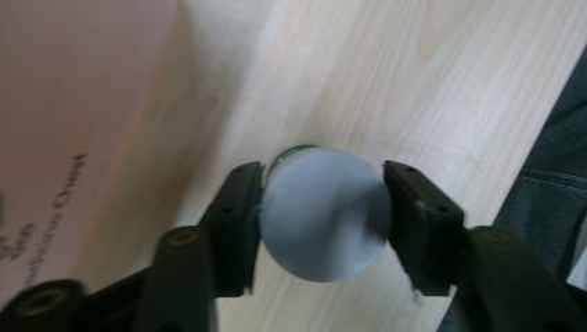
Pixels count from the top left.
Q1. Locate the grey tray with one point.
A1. can't see any grey tray

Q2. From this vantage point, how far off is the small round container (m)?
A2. 0.089 m

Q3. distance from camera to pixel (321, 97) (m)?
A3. 0.140 m

